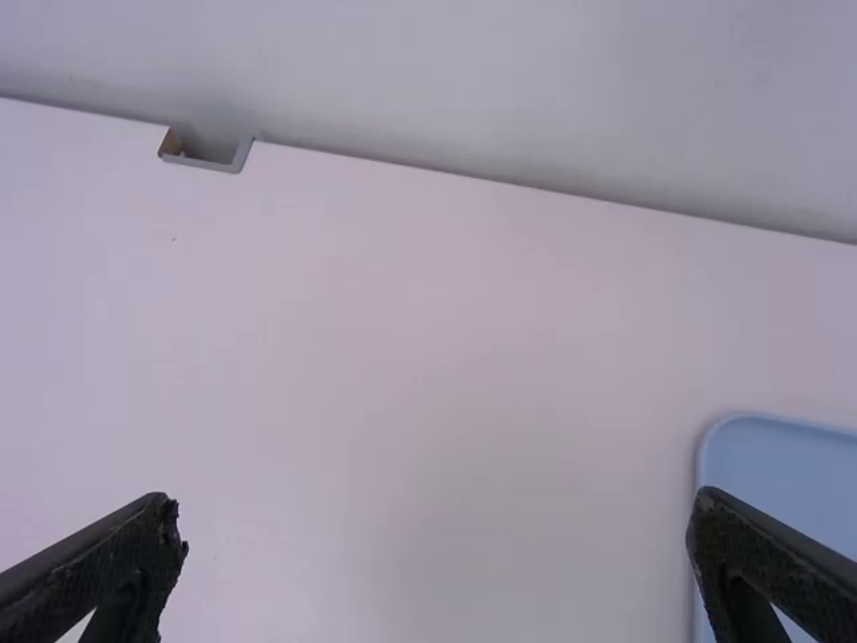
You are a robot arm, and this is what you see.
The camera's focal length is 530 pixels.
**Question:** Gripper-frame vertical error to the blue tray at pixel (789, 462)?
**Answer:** down by 0.131 m

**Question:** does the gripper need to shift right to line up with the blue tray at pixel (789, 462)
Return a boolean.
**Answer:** true

